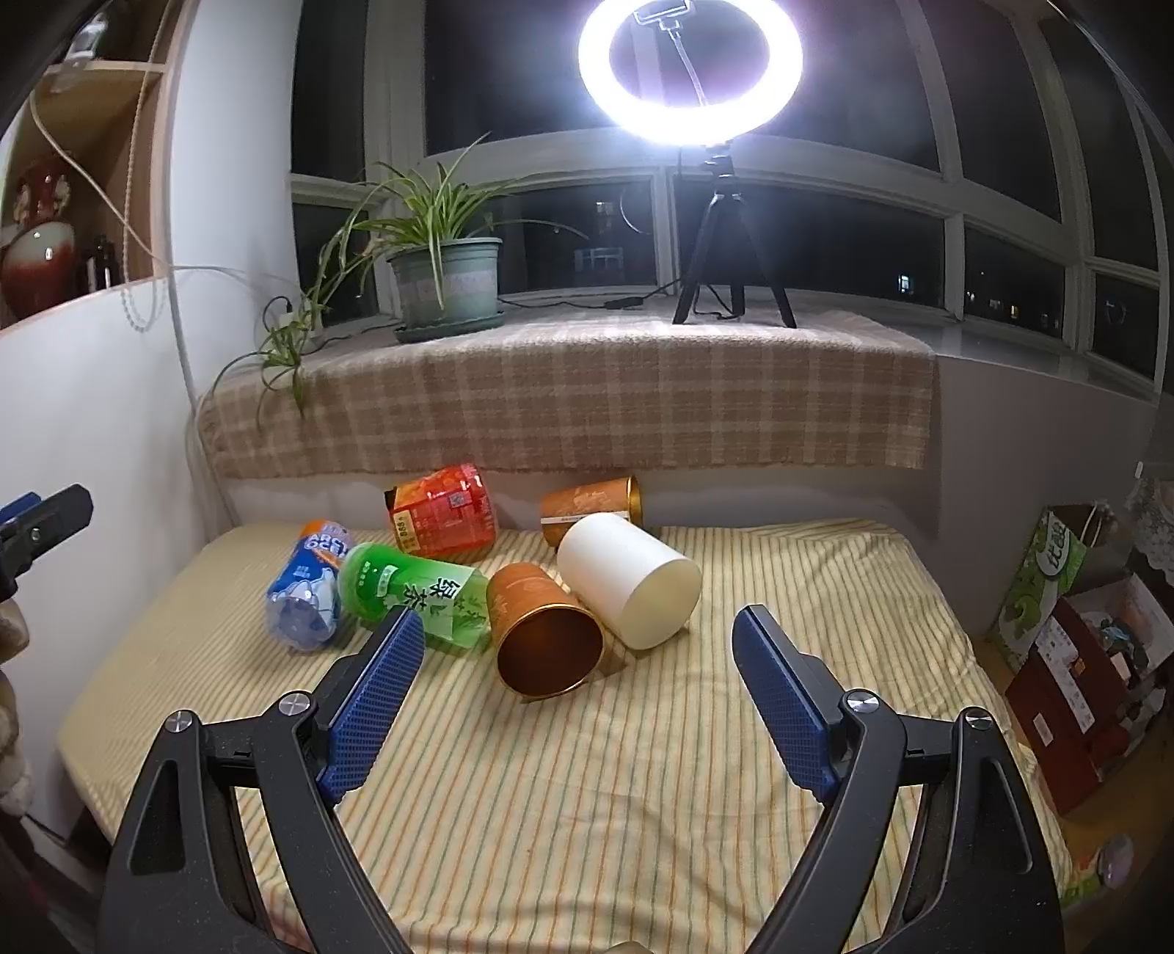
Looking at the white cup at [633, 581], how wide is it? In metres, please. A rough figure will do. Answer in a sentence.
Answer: In reality, the white cup at [633, 581] is 0.07 metres wide.
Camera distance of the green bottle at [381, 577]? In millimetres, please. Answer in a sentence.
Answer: In camera coordinates, the green bottle at [381, 577] has a depth of 311 millimetres.
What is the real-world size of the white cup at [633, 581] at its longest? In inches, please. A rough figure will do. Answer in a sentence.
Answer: A ruler laid along the white cup at [633, 581] would read about 4 inches.
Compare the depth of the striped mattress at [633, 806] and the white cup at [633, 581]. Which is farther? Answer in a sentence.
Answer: Comparing the striped mattress at [633, 806] with the white cup at [633, 581], the object at greater depth is the white cup.
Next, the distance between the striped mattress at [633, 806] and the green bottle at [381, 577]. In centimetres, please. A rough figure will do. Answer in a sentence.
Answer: Going straight from the striped mattress at [633, 806] to the green bottle at [381, 577] covers 23 centimetres.
